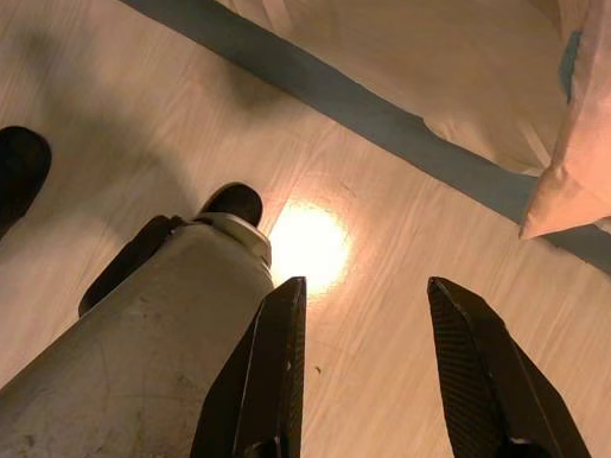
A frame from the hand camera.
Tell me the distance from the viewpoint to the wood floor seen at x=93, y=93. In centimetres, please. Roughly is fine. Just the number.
58
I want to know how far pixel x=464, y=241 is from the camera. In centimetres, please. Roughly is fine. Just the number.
68
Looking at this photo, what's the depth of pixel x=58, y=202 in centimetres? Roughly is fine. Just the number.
59
